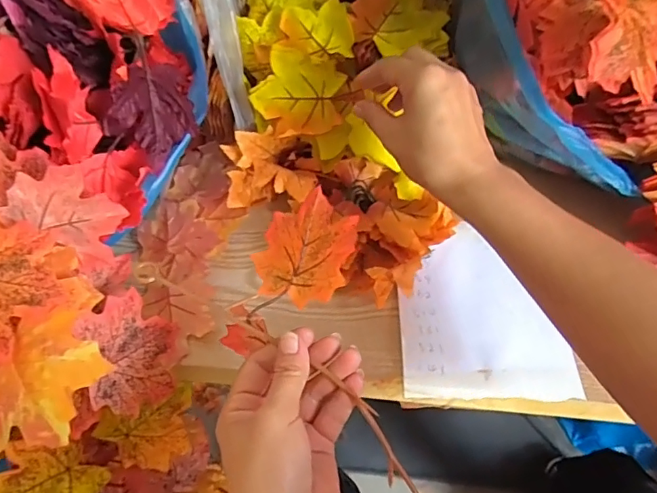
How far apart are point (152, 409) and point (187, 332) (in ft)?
0.252

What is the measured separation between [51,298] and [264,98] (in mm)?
249

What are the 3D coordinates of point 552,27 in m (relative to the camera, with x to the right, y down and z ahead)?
(0.169, -0.165, 0.378)

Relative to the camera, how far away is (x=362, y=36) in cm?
49.5

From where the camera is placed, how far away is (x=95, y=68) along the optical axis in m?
0.478

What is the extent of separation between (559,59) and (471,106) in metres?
0.090

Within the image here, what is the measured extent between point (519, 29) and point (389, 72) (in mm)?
103

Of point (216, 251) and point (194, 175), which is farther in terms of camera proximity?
point (194, 175)

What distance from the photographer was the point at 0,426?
30.6cm

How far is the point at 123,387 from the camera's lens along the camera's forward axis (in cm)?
37.9

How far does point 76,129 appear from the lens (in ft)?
1.436

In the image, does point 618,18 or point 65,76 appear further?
point 65,76

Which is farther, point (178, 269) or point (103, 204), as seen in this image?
point (178, 269)

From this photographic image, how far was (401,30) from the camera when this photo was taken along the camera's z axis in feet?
1.620

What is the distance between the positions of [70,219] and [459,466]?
35.26 inches

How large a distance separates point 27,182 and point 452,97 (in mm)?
302

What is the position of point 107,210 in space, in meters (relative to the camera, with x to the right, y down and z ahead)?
(-0.172, -0.028, 0.389)

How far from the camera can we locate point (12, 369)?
31.6 centimetres

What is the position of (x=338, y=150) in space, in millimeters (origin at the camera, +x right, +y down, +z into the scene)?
(9, -90, 470)

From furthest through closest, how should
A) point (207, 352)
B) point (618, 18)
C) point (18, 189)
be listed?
point (207, 352) → point (18, 189) → point (618, 18)

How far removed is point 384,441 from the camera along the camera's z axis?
31.0 centimetres

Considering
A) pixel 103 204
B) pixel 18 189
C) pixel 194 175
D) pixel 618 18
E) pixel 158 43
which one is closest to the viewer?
pixel 618 18

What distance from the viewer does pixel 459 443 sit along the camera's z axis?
1001mm
